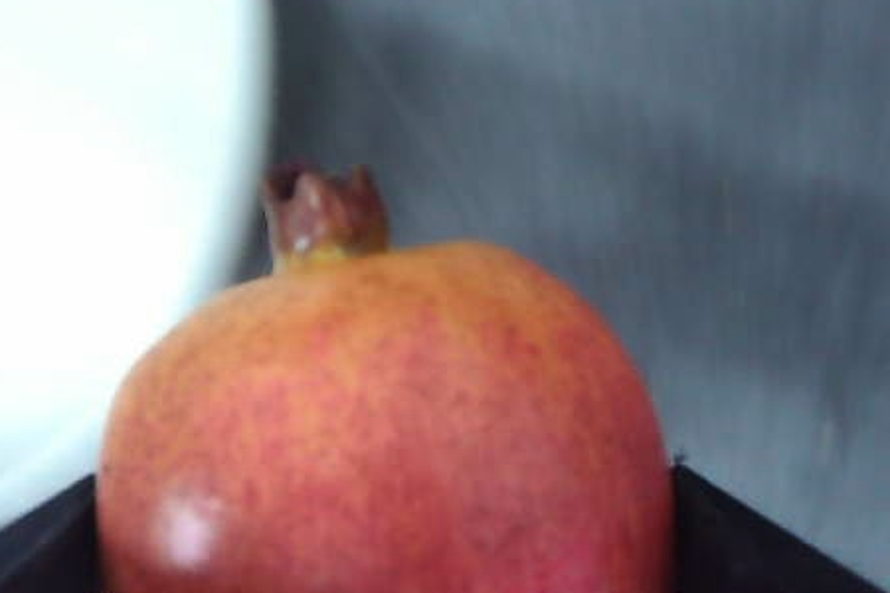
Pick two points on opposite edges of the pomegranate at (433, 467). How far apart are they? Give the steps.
Physical size ~ 6.4 cm
Endpoints: (101, 467), (669, 467)
Size in the image = 669 - 101 = 568 px
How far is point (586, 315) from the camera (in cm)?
10.5
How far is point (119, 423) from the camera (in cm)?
10.4
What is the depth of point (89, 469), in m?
0.18
